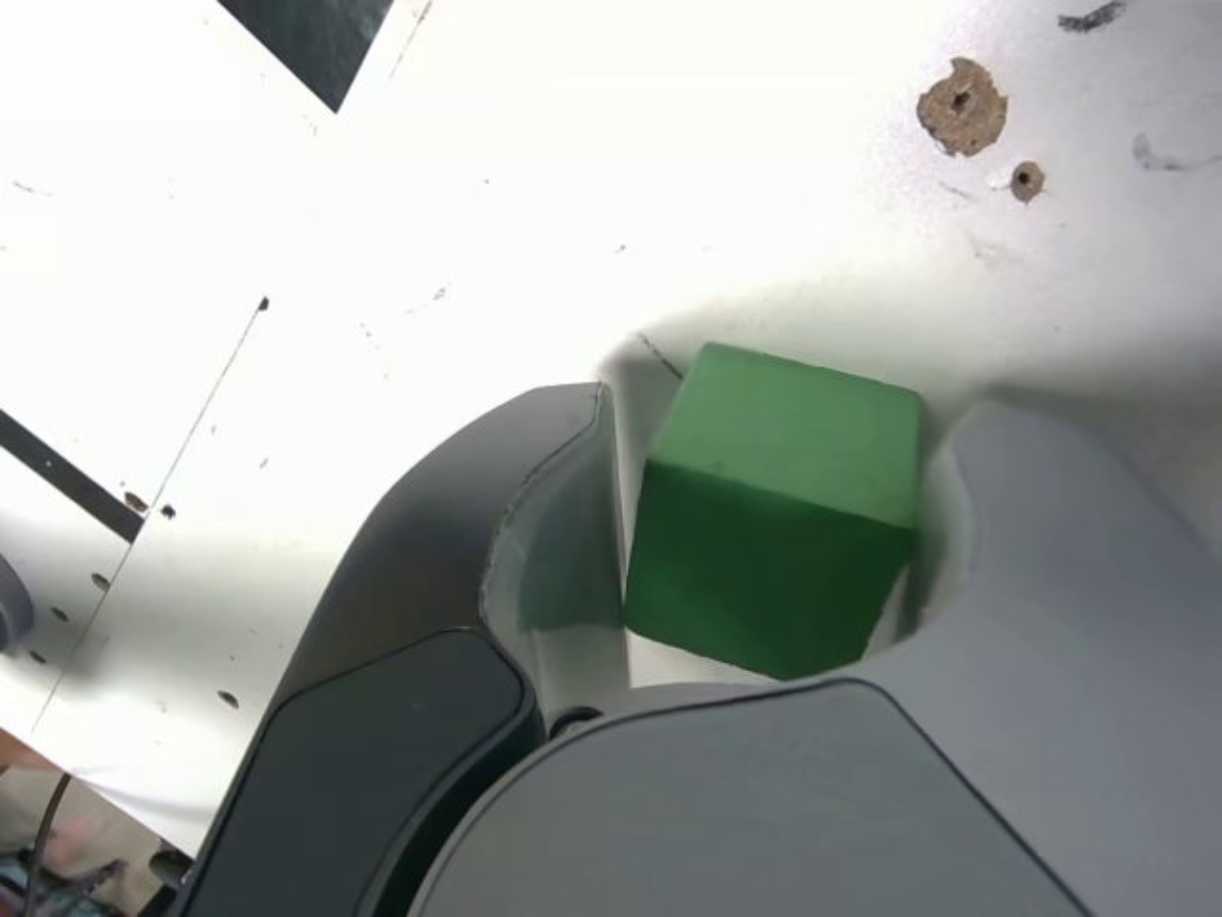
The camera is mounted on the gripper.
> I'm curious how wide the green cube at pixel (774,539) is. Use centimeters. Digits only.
3.9
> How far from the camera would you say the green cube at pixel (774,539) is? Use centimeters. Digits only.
10.9
